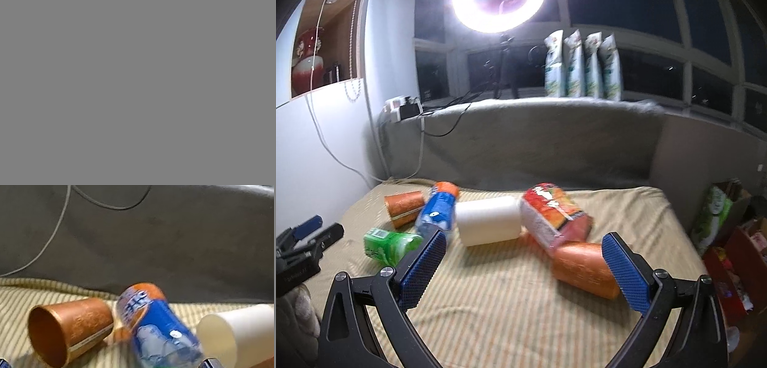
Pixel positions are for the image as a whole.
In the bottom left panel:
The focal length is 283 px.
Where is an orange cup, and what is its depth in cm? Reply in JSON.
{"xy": [67, 332], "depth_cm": 27.1}
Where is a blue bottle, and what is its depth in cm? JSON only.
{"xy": [157, 332], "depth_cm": 27.4}
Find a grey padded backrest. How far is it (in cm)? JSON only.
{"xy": [157, 229], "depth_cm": 45.3}
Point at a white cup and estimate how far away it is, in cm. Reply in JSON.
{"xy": [242, 339], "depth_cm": 25.5}
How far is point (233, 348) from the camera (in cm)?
25.5
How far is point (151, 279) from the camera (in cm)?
48.8
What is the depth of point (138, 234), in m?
0.456
